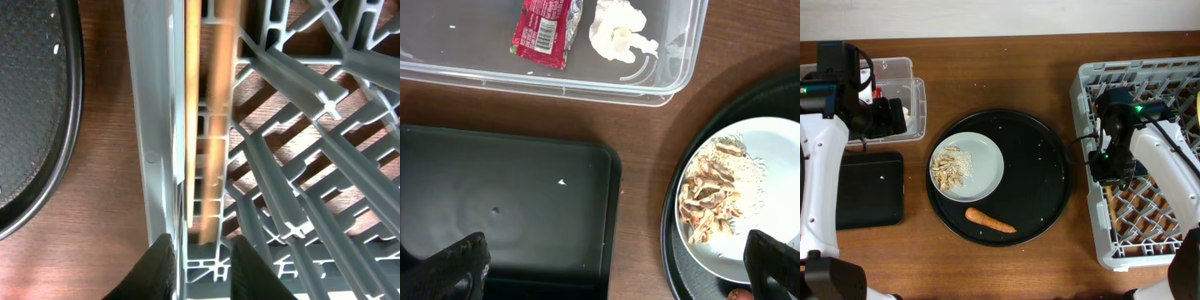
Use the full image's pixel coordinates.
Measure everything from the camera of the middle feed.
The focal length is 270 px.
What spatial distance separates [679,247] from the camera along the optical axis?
0.304 m

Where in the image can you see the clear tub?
(680, 79)

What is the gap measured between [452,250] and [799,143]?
1.069ft

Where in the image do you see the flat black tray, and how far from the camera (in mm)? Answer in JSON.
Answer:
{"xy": [501, 200], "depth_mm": 309}

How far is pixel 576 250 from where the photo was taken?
31.3 cm

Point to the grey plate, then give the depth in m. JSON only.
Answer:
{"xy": [792, 192], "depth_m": 0.291}

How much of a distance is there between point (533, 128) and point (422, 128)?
0.113 meters

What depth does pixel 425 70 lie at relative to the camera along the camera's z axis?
29.0 centimetres

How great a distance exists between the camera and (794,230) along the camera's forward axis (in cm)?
29.7

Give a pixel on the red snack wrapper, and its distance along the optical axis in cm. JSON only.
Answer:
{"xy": [545, 24], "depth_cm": 26.7}

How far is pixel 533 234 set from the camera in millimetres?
312

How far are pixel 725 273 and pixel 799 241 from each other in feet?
0.307

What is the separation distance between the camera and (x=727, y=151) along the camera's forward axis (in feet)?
0.939

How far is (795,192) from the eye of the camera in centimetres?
29.1

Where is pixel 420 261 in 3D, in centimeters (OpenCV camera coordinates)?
(-20.5, 12.8, 32.1)

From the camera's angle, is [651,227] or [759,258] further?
[651,227]

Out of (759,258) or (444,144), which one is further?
(444,144)

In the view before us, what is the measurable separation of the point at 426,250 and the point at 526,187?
0.138m

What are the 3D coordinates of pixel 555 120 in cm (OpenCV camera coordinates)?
(-4.8, -3.2, 29.8)

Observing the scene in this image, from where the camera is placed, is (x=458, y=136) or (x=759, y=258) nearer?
(x=759, y=258)

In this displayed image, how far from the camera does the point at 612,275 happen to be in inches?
12.52
